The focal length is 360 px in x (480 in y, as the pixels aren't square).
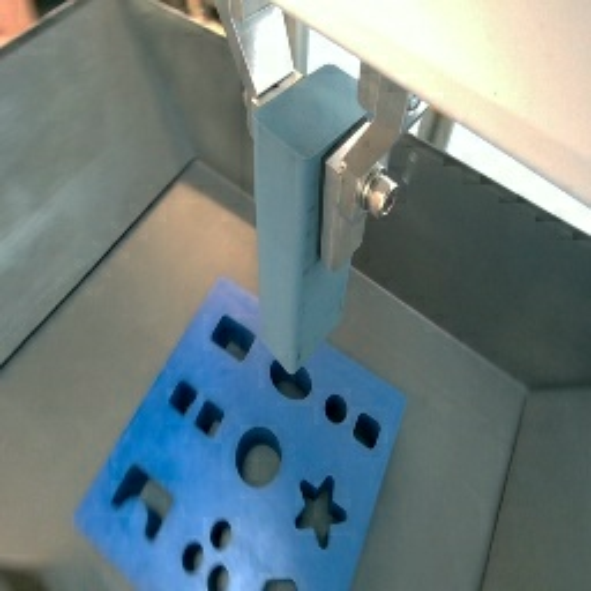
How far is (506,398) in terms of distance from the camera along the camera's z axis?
409mm

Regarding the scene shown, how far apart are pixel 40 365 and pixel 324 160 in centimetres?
44.0

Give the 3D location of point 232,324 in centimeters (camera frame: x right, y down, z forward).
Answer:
(-6.3, 2.4, 40.1)

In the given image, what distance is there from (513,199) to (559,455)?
189 mm

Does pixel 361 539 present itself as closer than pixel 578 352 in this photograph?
Yes

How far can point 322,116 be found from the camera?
0.120 m

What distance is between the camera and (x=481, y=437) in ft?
1.278

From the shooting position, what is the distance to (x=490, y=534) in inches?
13.83

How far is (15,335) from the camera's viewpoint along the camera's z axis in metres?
0.423

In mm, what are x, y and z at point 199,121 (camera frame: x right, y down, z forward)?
(-131, -192, 528)

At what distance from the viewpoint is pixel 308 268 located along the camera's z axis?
14.4cm

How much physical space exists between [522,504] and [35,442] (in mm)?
499

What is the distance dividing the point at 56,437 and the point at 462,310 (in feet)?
1.528

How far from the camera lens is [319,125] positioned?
11.8cm

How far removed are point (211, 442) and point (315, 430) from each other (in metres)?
0.098

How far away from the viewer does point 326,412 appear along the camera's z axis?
0.372m

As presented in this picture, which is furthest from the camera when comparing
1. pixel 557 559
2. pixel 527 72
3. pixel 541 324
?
pixel 541 324

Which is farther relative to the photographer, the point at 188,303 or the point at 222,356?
the point at 188,303

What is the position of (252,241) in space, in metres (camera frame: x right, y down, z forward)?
(-0.050, -0.056, 0.500)

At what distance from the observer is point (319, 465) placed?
33.0cm

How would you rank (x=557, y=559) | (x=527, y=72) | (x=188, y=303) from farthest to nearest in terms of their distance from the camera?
(x=188, y=303), (x=557, y=559), (x=527, y=72)

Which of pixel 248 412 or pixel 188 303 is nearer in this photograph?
pixel 248 412

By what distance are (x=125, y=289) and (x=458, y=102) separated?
465 mm
